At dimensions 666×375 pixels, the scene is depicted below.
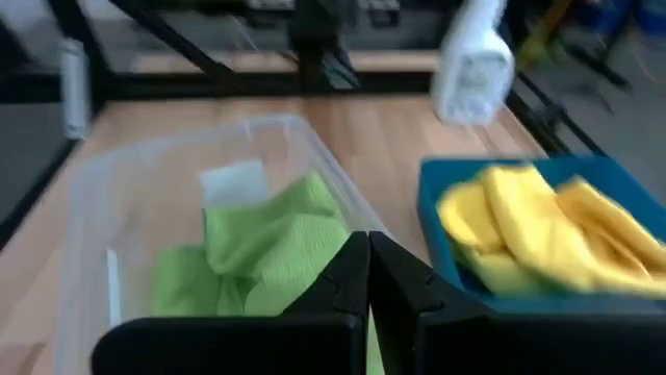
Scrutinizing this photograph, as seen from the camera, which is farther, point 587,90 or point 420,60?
point 587,90

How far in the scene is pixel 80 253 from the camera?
1.219ft

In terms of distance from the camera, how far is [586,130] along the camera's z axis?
2.193 metres

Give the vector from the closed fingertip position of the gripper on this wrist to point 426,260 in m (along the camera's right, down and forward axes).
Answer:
(0.089, 0.064, 0.279)

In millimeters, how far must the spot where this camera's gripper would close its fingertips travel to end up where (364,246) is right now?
18

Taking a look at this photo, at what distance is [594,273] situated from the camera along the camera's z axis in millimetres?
295

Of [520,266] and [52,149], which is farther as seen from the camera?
[52,149]

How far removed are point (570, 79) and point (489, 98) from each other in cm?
276.7

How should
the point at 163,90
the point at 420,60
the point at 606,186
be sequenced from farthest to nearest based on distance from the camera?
the point at 420,60, the point at 163,90, the point at 606,186

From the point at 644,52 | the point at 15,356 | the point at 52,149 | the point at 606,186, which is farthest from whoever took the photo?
the point at 644,52

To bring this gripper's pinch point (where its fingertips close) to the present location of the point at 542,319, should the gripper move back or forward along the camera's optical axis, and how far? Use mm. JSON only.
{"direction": "back", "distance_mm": 74}

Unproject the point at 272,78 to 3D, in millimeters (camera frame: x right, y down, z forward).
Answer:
(-128, -210, 646)

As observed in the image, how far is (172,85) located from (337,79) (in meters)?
0.310

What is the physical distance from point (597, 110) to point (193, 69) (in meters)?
2.734

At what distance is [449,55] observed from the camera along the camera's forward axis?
0.539 meters

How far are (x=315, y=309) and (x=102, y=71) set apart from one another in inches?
26.38

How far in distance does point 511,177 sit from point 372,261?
0.340 meters

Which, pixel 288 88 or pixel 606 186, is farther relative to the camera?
pixel 288 88

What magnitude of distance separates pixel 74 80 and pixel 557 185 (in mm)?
727

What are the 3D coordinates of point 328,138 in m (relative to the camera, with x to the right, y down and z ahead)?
(-0.017, -0.082, 0.549)

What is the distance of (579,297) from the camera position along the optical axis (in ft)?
1.012

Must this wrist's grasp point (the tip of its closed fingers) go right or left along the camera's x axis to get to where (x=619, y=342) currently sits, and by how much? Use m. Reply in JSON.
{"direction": "right", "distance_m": 0.019}

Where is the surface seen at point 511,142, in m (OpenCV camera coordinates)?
(0.287, -0.077, 0.562)

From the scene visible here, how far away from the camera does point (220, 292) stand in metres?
0.263

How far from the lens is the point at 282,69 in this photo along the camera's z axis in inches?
26.84

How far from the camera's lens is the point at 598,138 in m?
2.142

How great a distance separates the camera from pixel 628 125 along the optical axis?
2.248 meters
